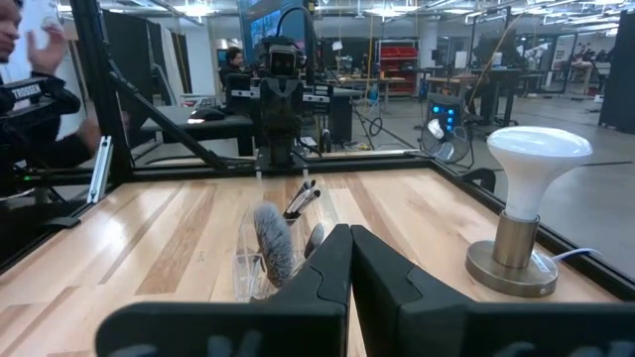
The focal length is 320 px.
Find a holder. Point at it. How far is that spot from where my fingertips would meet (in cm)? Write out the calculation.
Where the fingertips would meet: at (349, 235), depth ≈ 10.9 cm
Holder: at (510, 268), depth ≈ 37.4 cm
Forward = object depth − fingertip depth = 37.4 − 10.9 = 26.5 cm
Right of the fingertips ≈ 21.4 cm
Down from the fingertips ≈ 8.4 cm
Distance = √(forward² + right² + down²) = √(26.5² + 21.4² + 8.4²) = 35.1 cm
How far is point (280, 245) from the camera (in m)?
0.219
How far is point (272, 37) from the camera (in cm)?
60.9
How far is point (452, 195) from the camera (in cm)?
62.4
